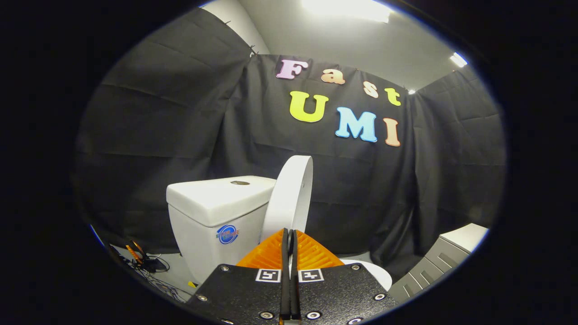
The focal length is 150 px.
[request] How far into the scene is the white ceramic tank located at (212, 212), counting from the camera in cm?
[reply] 16.4
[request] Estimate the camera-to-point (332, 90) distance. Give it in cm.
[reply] 114.5
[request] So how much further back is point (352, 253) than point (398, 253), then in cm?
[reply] 25.9
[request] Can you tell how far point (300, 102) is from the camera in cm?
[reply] 110.0
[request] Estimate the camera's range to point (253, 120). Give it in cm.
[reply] 100.2
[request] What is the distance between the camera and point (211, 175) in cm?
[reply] 94.6
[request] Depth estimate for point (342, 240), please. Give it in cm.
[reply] 99.2
